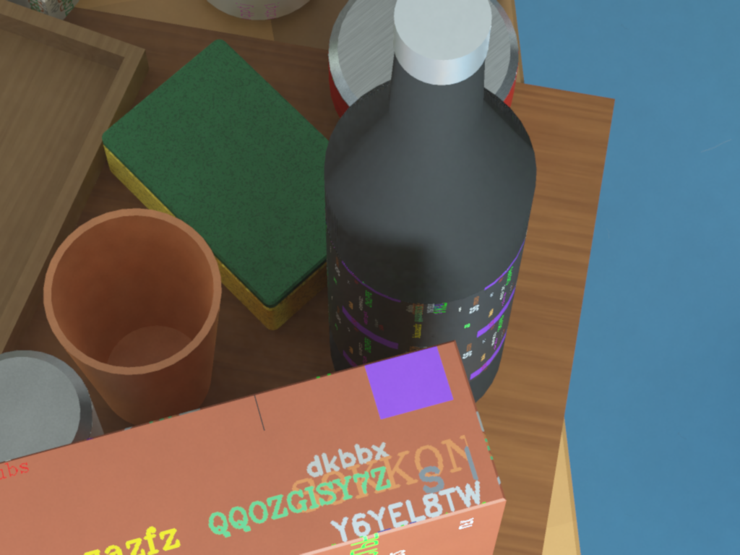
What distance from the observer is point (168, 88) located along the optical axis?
0.937 metres

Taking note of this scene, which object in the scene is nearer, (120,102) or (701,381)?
(120,102)

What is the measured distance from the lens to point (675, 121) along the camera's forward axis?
183.7 centimetres

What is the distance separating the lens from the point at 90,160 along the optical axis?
940mm

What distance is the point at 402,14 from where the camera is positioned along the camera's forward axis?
65.1 centimetres

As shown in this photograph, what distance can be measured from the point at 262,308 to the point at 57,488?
246 millimetres

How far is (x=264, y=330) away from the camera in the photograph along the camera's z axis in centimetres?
93.3

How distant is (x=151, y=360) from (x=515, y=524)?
0.566 ft

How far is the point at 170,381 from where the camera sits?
843 millimetres

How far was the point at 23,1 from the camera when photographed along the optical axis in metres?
0.976

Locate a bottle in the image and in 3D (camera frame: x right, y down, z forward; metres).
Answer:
[428, 200], at (0.020, -0.026, 0.721)

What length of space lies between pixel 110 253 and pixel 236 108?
0.350 ft

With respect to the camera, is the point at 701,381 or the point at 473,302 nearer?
the point at 473,302

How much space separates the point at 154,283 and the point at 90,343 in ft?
0.121

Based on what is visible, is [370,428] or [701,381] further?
[701,381]

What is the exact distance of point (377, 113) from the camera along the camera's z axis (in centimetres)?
71.8

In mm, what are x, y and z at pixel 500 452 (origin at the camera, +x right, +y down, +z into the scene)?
(56, 75, 914)

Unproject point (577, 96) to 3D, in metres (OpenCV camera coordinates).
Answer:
(0.095, -0.083, 0.975)
